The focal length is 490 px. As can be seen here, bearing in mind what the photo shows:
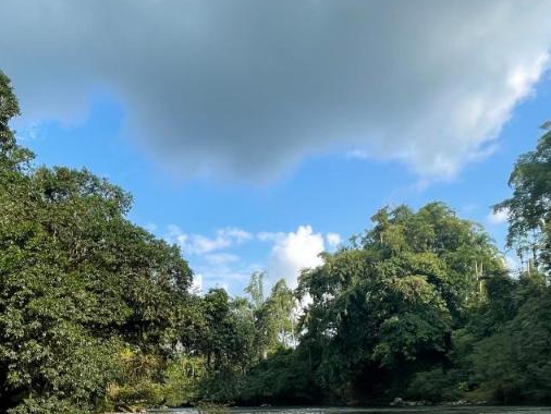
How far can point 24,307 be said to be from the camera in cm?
1240

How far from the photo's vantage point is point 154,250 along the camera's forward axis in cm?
2135

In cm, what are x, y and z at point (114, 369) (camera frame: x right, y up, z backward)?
(-545, -552, -1531)

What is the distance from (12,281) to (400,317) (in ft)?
91.7

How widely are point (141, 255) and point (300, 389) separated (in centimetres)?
2454

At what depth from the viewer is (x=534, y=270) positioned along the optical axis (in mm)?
35048

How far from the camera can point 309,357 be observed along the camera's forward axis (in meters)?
40.1

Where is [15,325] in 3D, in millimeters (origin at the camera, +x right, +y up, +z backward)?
(-6898, -3154, -12023)

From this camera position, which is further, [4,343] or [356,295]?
[356,295]

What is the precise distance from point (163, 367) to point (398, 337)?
719 inches

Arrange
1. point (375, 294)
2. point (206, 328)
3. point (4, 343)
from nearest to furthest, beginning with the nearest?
point (4, 343), point (206, 328), point (375, 294)

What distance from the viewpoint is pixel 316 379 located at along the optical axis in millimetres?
38880

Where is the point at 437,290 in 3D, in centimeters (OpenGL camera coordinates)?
(1156, -651, -3653)

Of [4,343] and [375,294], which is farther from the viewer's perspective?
[375,294]

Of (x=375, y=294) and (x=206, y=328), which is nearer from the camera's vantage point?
(x=206, y=328)

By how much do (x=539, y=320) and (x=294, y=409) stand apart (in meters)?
15.8

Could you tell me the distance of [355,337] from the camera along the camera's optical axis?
36265mm

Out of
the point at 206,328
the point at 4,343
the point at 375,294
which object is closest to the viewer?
the point at 4,343

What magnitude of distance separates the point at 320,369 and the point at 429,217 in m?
19.6

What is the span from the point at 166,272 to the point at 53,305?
30.9ft

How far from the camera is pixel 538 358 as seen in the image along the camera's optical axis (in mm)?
27824

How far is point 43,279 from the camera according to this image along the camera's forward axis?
43.0 ft

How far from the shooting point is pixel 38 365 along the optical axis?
12666 millimetres
